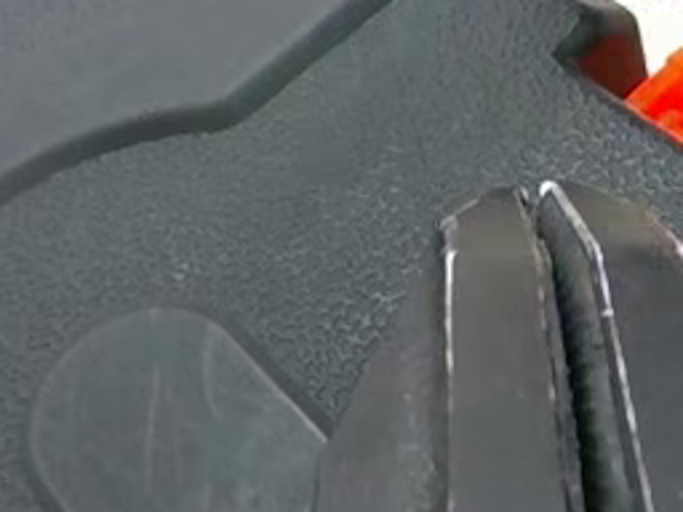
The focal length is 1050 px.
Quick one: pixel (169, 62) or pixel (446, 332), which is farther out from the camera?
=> pixel (169, 62)
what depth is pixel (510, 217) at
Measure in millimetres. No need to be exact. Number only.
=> 83
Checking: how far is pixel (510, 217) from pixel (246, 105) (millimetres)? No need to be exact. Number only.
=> 69
